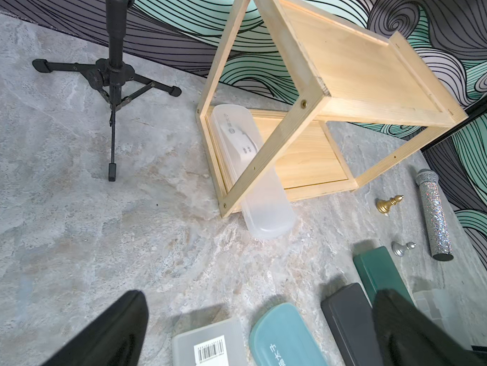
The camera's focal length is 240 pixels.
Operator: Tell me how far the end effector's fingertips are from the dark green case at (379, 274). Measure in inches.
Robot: 15.0 in
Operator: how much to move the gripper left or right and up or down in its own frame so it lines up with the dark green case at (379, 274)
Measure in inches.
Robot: 7.8 in right, 9.6 in down
